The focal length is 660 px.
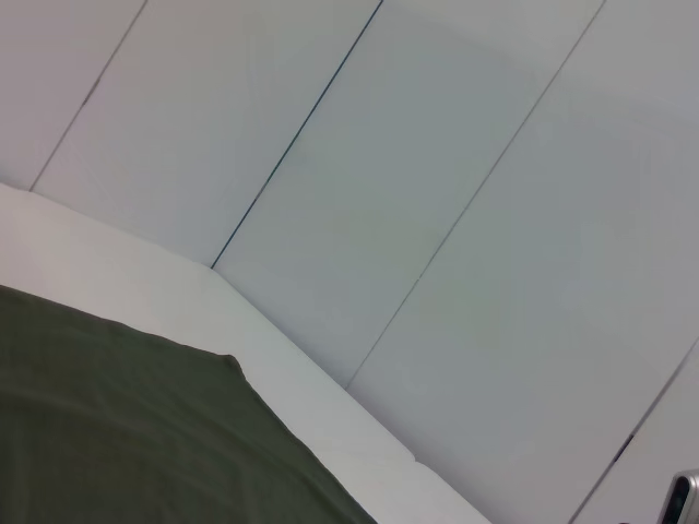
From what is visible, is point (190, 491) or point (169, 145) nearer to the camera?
point (190, 491)

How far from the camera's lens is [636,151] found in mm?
935

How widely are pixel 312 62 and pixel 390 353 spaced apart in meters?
0.538

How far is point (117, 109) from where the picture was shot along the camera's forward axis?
101.2 centimetres

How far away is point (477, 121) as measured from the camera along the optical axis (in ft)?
3.512

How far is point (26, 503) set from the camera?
1.199 feet

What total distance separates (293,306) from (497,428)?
0.419 m

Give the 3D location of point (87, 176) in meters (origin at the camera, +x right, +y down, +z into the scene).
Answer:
(-0.391, -0.140, 1.034)

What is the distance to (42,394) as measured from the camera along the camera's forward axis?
0.478m

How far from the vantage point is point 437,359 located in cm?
101.9

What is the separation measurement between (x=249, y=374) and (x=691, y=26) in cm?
77.1

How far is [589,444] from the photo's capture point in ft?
2.878

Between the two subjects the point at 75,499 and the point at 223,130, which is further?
the point at 223,130

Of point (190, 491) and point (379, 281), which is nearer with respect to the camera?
point (190, 491)

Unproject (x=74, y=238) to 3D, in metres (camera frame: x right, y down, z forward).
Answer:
(-0.360, -0.038, 0.906)

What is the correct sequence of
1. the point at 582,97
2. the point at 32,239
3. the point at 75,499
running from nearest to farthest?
the point at 75,499
the point at 32,239
the point at 582,97

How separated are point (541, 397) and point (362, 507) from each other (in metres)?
0.371

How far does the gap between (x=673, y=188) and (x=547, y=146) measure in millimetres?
187

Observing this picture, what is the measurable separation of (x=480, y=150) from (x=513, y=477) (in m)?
0.496

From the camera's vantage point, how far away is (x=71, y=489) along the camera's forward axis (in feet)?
1.317

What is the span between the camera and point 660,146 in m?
0.919

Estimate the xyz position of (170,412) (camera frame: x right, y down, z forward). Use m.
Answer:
(-0.149, 0.127, 0.586)

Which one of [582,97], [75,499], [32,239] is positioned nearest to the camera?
[75,499]
